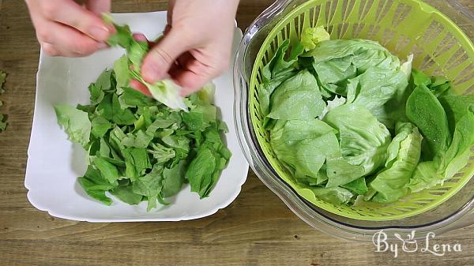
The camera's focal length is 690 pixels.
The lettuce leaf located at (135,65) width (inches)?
1.9
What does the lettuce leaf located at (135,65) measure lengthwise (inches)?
4.9
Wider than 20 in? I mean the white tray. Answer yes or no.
No.
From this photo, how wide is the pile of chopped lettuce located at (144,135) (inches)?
8.0
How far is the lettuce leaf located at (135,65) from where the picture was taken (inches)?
27.3
